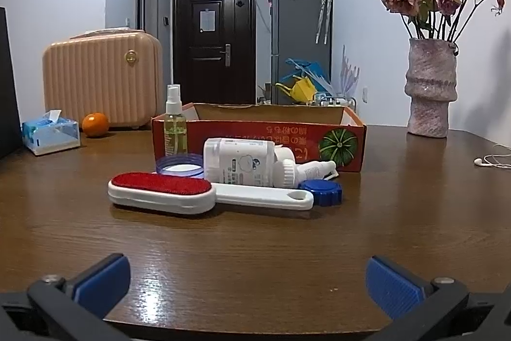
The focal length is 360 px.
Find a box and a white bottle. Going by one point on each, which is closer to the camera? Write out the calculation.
Box: pixel (331, 133), depth ~ 50.7 cm
White bottle: pixel (233, 161), depth ~ 41.3 cm
Depths: 41.3 < 50.7
Answer: white bottle
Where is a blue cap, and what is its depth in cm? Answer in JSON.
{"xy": [328, 192], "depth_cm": 39.8}
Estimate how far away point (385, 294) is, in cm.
11.1
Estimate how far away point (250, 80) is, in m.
4.942
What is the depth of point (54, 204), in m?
0.398
